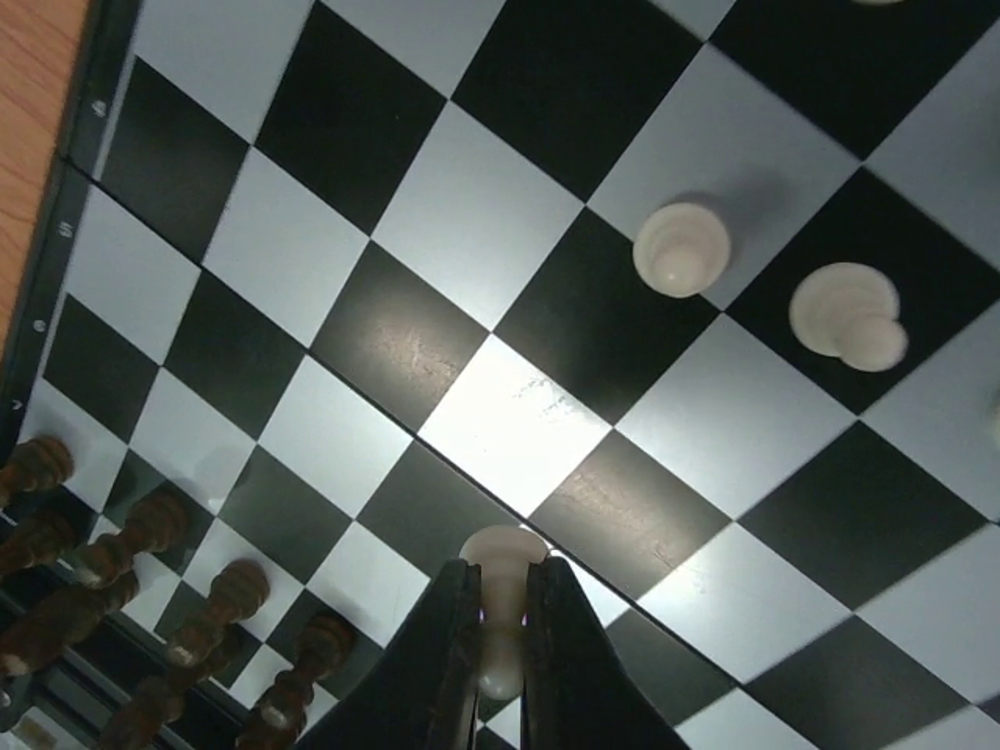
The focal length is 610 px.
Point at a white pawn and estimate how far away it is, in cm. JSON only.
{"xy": [502, 550], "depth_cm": 10.0}
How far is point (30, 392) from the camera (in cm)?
17.4
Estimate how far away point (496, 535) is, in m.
0.101
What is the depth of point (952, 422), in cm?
10.6
